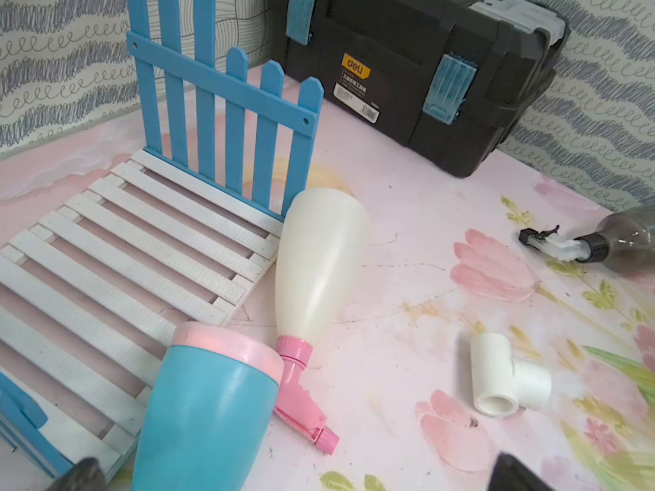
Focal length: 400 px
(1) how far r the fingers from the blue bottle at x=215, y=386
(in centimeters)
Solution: 16.1 centimeters.
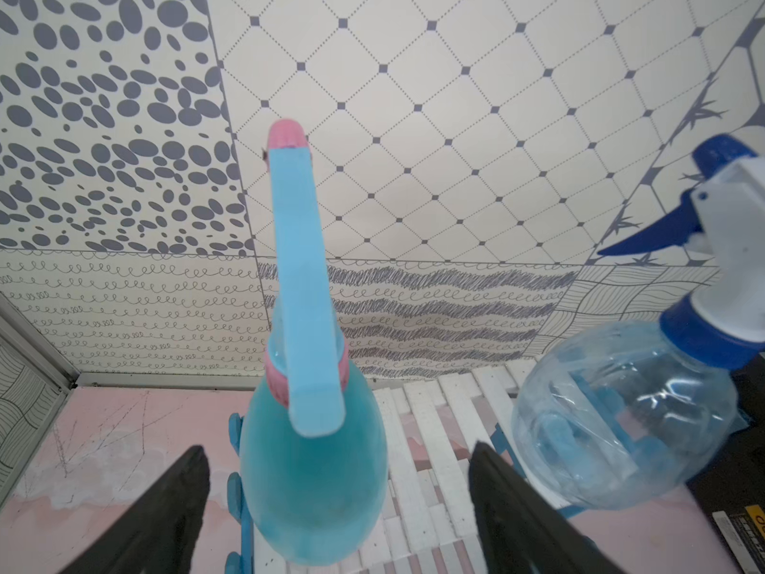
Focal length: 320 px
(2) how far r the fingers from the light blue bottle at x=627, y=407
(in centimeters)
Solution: 16.0 centimeters.
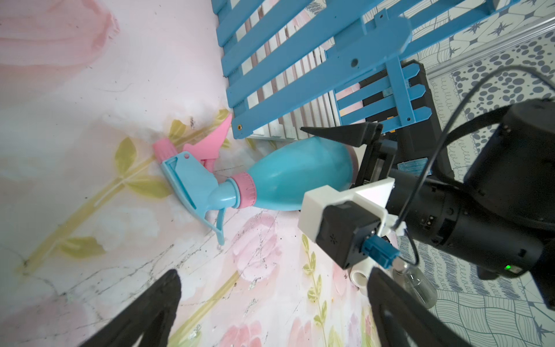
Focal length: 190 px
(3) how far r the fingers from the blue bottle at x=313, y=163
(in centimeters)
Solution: 12.3 centimeters.
